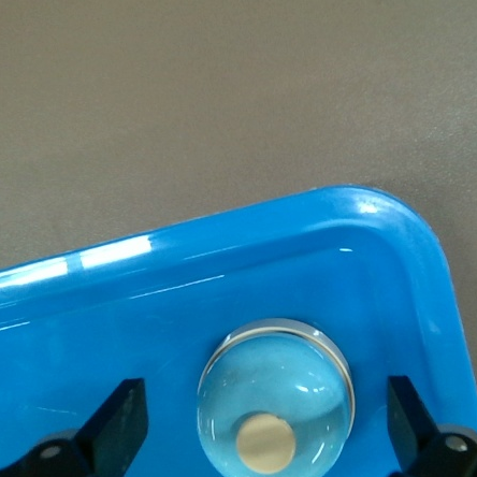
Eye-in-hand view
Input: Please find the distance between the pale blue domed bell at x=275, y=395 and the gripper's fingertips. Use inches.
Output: Around 0.8 in, I'd say.
